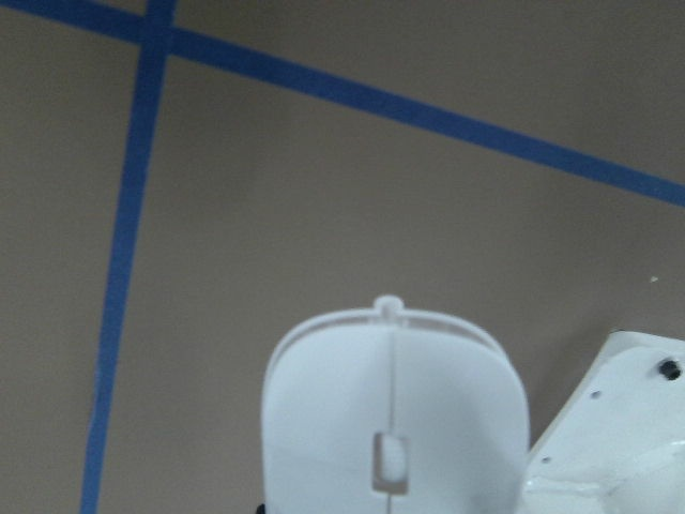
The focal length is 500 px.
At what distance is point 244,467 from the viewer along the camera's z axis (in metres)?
0.311

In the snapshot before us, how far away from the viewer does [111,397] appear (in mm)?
269

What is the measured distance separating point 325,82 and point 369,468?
146mm

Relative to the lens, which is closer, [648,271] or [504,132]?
[504,132]

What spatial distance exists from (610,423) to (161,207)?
29.1 centimetres

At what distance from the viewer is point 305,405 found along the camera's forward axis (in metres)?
0.118

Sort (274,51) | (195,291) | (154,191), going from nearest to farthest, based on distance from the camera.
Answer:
(274,51) < (154,191) < (195,291)

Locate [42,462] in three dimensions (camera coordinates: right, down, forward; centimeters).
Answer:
(-17.6, 11.9, 29.0)

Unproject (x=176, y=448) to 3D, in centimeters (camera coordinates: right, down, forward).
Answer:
(-9.9, 11.3, 29.6)

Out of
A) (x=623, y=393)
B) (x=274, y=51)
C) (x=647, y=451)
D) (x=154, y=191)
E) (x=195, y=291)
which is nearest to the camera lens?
(x=274, y=51)

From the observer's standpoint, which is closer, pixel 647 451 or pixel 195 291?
pixel 195 291

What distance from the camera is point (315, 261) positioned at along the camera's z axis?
241 mm

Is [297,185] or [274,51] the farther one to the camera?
[297,185]

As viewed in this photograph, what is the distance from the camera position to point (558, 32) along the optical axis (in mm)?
199

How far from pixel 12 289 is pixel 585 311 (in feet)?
0.967

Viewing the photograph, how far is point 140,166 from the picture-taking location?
0.680 feet

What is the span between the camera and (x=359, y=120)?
0.681ft

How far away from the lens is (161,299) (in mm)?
241

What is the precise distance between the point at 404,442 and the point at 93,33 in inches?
6.93

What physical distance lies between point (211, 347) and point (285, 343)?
0.131 ft

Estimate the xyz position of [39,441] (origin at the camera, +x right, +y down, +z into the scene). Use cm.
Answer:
(-17.3, 10.4, 28.2)

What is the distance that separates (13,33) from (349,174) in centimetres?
13.6

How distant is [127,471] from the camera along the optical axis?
302mm
